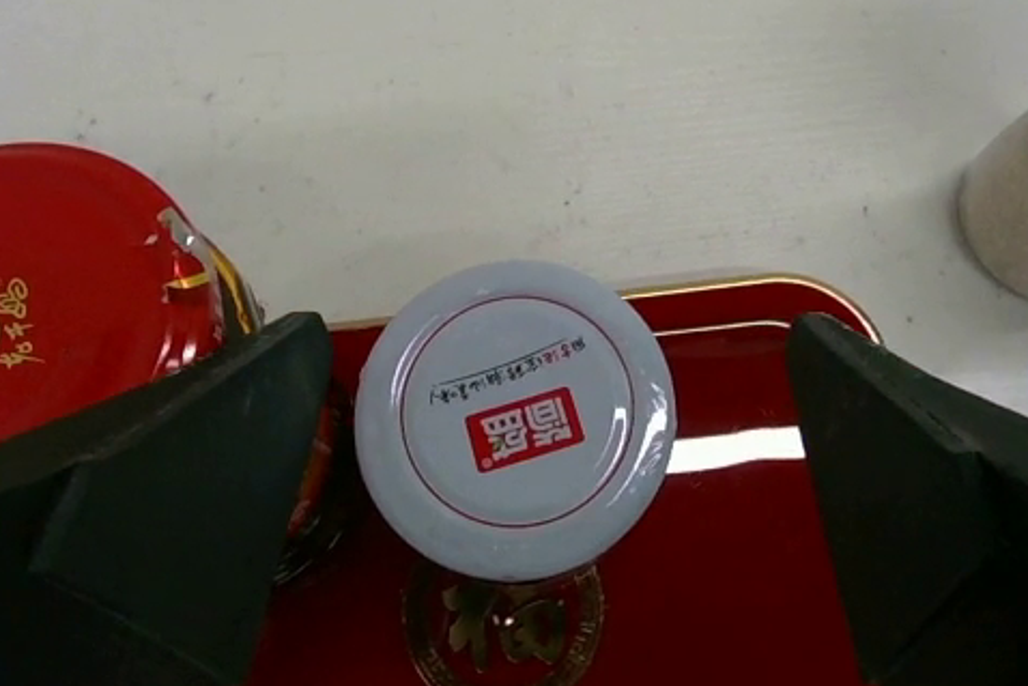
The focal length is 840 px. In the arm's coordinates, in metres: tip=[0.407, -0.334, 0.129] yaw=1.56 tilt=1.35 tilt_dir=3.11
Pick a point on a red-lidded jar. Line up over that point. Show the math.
Red-lidded jar: pixel (67, 287)
Spot straight below the gripper: (550, 359)
Offset right in the picture ≈ -0.072 m
Offset up in the picture ≈ -0.004 m
Picture right, in the arm's axes = (cos(yaw), sin(yaw)) = (cos(1.56), sin(1.56)) = (0.011, 1.000)
Picture up, in the arm's axes = (-sin(yaw), cos(yaw)) = (-1.000, 0.011)
Move = offset right · picture right + offset up · picture up = -0.072 · (0.011, 1.000) + (-0.004) · (-1.000, 0.011) = (0.003, -0.072) m
New position = tip + move = (0.407, -0.334) + (0.003, -0.072) = (0.410, -0.406) m
Length of the move = √(0.003² + (-0.072)²) = 0.072 m
Lined up before moving (within 0.02 m)? 0.072 ≥ 0.02, so no
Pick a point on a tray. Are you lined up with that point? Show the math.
Tray: pixel (704, 631)
Spot straight below the gripper: (550, 359)
Offset right in the picture ≈ 0.047 m
Offset up in the picture ≈ -0.045 m
Picture right, in the arm's axes = (cos(yaw), sin(yaw)) = (cos(1.56), sin(1.56)) = (0.011, 1.000)
Picture up, in the arm's axes = (-sin(yaw), cos(yaw)) = (-1.000, 0.011)
Move = offset right · picture right + offset up · picture up = 0.047 · (0.011, 1.000) + (-0.045) · (-1.000, 0.011) = (0.046, 0.047) m
New position = tip + move = (0.407, -0.334) + (0.046, 0.047) = (0.453, -0.287) m
Length of the move = √(0.046² + 0.047²) = 0.066 m
Lined up (within 0.02 m)? 0.066 ≥ 0.02, so no
